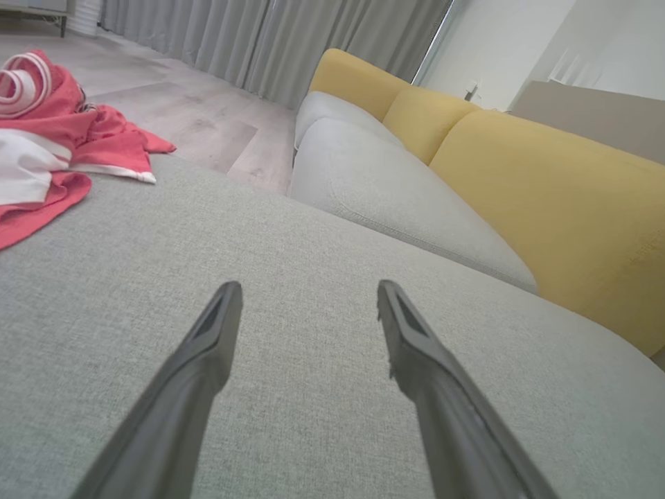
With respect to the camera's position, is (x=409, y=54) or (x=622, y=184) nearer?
(x=622, y=184)

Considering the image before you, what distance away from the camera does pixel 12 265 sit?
18.0 cm

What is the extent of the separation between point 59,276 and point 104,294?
2.9cm

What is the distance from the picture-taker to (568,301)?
2.569 ft

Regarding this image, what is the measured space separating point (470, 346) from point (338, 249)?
159 millimetres

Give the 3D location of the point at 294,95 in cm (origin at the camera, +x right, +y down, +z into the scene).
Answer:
(-39.2, -158.7, 351.8)

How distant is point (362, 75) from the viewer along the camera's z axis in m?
2.67

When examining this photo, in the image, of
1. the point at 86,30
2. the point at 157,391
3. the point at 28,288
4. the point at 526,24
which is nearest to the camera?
the point at 157,391

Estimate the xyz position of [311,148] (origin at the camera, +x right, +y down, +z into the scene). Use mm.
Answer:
(-73, -343, 1166)

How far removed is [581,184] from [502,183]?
0.29m

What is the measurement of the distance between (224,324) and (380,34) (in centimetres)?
389.5

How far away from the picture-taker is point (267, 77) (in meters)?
3.44

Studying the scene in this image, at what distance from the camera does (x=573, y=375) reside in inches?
14.16

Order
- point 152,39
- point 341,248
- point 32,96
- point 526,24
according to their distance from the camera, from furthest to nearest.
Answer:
point 152,39 > point 526,24 > point 341,248 > point 32,96

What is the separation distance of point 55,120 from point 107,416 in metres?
0.24

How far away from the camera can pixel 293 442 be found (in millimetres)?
174

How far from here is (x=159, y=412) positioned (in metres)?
0.06

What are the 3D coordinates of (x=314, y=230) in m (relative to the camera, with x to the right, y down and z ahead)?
(-0.021, -0.021, 0.386)

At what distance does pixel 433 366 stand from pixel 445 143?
173.7 centimetres

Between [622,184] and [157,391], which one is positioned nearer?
[157,391]

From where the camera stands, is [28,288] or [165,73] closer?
[28,288]

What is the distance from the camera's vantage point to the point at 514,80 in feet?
6.18

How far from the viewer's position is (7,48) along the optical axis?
156.6cm
